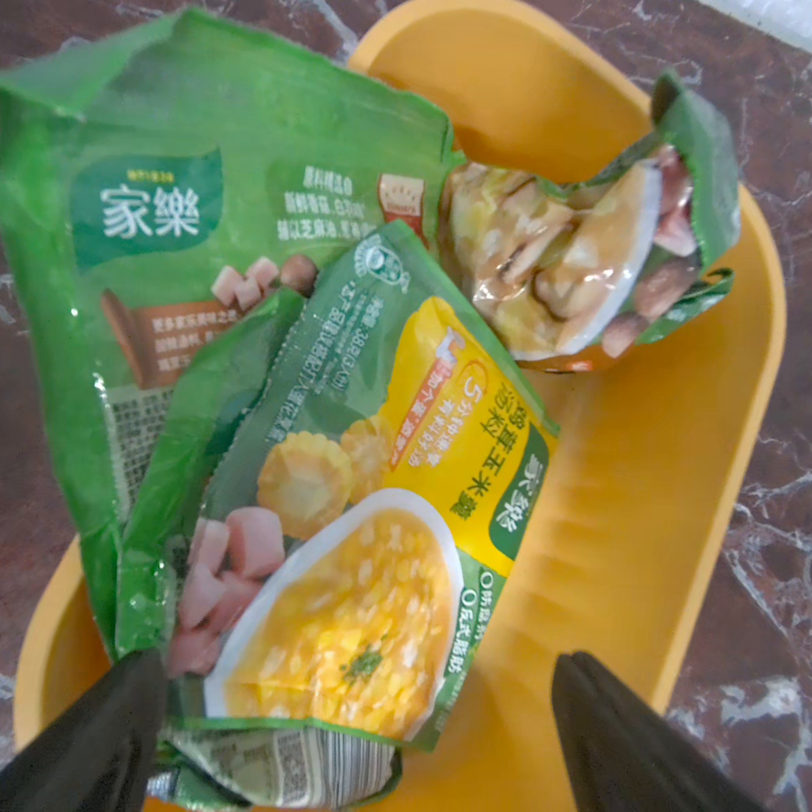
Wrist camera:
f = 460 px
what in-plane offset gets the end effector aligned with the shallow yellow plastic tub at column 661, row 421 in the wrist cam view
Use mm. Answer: right by 115 mm, then up by 7 mm
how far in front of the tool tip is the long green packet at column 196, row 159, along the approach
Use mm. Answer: around 43 mm
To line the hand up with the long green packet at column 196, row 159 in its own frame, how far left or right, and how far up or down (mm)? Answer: left by 34 mm, then up by 89 mm
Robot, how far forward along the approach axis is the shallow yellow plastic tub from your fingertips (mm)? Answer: around 91 mm
